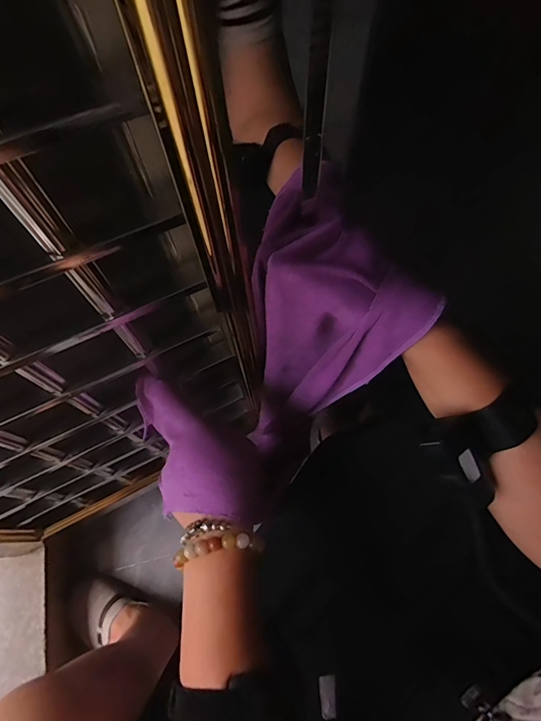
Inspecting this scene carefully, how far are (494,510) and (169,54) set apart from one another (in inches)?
14.20

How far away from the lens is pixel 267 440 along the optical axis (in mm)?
565

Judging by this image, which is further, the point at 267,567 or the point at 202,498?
the point at 267,567

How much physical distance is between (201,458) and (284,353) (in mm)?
115

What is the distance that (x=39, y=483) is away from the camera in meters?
0.445

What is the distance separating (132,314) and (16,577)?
578 mm

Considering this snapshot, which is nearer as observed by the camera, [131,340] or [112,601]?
[131,340]

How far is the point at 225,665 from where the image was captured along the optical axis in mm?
260

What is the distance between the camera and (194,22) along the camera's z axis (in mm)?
137

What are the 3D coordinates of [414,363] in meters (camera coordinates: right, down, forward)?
(0.111, 0.002, 0.303)

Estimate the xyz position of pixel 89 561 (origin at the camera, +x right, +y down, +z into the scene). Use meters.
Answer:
(-0.315, 0.351, 0.698)

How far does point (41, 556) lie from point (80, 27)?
0.699 m

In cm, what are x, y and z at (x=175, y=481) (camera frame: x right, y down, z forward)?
(-7.8, 9.9, 32.7)

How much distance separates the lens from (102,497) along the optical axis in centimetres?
58.3

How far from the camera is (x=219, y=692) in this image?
0.254 meters

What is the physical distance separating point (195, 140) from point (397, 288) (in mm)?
168

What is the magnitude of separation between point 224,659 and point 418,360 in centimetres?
24.6

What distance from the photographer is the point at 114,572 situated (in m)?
0.706

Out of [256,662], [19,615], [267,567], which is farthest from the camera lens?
[19,615]

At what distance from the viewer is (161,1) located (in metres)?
0.129

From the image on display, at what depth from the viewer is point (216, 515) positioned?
0.984 feet

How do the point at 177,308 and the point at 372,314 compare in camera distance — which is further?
the point at 177,308

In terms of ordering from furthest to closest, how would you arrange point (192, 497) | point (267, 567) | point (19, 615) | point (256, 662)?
point (19, 615)
point (267, 567)
point (192, 497)
point (256, 662)
